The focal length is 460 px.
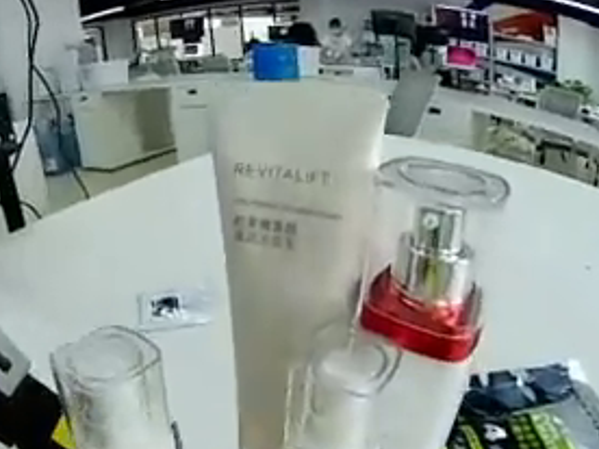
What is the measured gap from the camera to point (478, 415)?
25.5 cm

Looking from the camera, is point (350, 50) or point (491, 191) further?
point (350, 50)

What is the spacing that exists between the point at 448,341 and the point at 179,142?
123.49 inches

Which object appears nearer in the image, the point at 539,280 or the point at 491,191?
the point at 491,191

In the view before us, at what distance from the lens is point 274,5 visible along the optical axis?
5408 millimetres

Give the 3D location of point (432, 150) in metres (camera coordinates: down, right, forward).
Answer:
(-0.173, 0.299, 0.984)

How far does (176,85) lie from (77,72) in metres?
1.170

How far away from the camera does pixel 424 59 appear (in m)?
4.791

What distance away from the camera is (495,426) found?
0.244 m

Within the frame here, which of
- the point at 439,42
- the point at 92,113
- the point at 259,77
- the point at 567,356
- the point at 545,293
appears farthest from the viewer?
the point at 439,42

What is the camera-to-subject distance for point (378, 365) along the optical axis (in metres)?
0.118

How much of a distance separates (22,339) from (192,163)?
55.1cm

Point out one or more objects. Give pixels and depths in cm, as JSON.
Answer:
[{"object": "dark green sachet", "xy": [528, 441], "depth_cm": 23.3}, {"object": "small frosted bottle", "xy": [324, 441], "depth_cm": 11.8}, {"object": "tall white tube", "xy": [298, 267], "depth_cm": 14.5}, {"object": "red-collared pump bottle", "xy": [422, 332], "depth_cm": 12.5}, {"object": "small printed tag", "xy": [172, 306], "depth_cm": 36.1}]

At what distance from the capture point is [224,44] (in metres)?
5.434

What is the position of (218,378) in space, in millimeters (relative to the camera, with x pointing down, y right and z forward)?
(100, -52, 281)

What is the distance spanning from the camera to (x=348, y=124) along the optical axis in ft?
0.426

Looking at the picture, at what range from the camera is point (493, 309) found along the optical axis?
1.244 ft

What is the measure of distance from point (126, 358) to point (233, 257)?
0.174 feet
